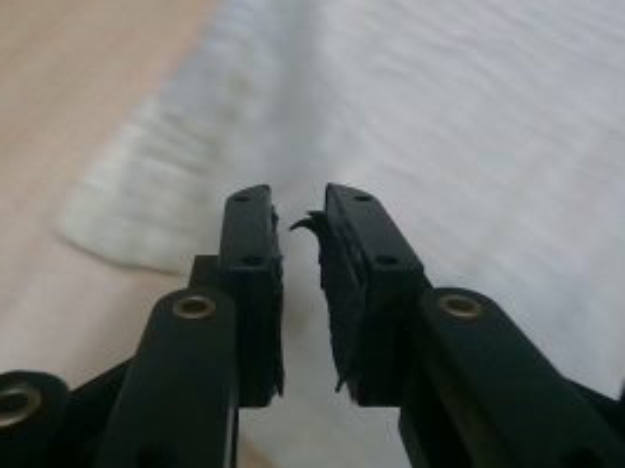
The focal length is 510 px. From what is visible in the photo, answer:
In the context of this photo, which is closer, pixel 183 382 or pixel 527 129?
pixel 183 382

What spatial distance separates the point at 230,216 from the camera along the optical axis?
3.84 inches

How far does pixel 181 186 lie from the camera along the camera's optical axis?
0.15m

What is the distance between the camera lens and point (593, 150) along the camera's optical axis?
168 mm

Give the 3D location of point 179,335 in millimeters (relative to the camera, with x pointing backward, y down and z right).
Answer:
(-68, 14, -18)

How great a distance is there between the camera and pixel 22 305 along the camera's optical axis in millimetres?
132

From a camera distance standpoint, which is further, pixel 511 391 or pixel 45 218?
pixel 45 218

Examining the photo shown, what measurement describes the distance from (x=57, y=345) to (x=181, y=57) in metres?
0.10

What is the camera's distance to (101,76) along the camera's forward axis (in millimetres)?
156

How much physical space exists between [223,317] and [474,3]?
158mm

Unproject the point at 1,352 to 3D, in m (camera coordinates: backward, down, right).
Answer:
(-0.128, 0.032, -0.083)

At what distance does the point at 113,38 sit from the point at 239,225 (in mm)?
105

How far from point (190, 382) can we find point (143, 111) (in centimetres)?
11.7

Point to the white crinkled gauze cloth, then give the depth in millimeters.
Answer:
(518, 120), 168 millimeters

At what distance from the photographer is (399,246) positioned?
0.291ft

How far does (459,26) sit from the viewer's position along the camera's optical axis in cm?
17.8

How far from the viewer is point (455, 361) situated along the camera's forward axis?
0.07m
